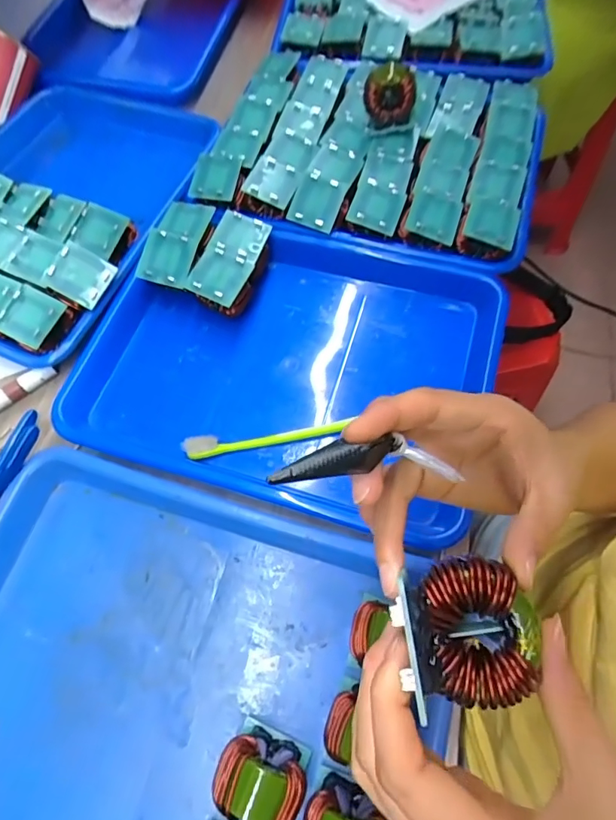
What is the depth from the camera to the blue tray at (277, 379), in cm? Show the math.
Edges: (127, 282), (488, 391)
True size parallel to the image plane ~ 32.0 cm
Size in pixels = sqrt((488 - 127)**2 + (391 - 282)**2) = 377 px
Focal length ~ 480 px
Depth = focal length * true size / size in pixels = 480 * 32.0 / 377 = 40.7 cm
